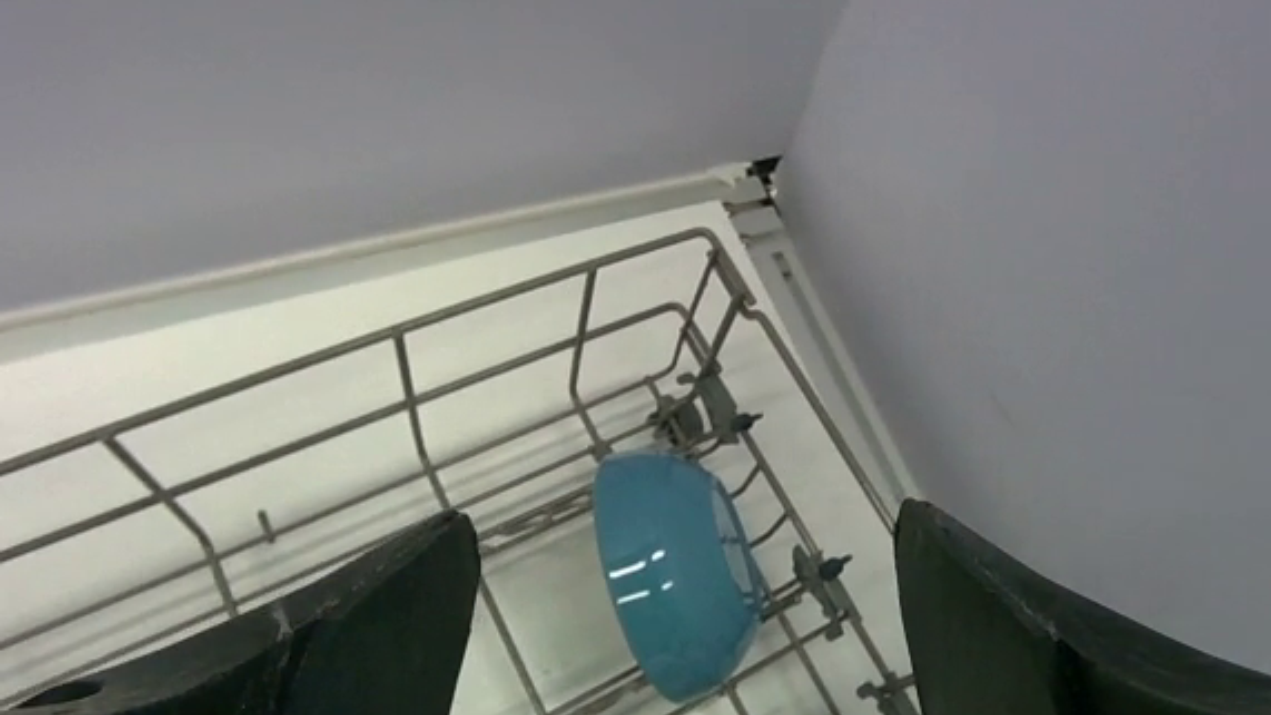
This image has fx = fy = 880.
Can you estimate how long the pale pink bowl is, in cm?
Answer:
Not in this picture
